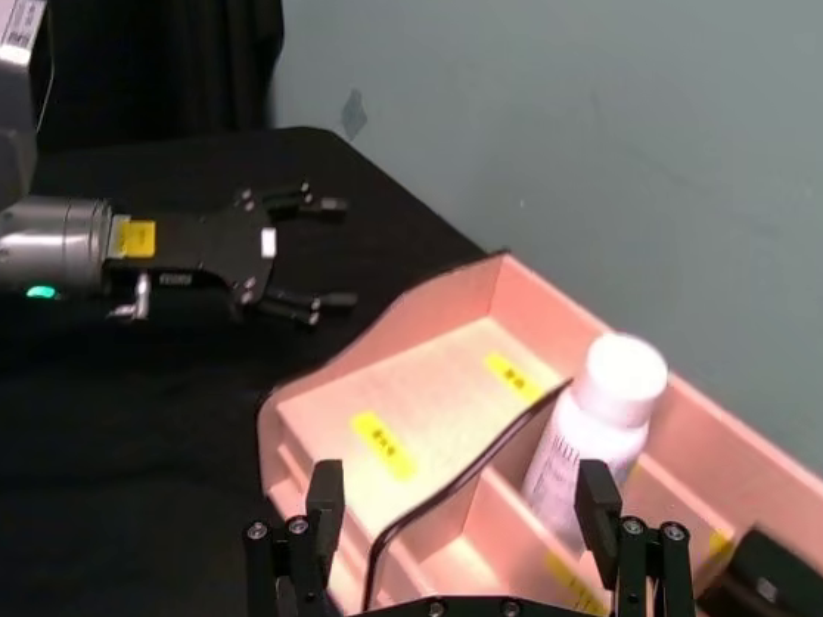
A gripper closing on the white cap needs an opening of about 3.2cm.
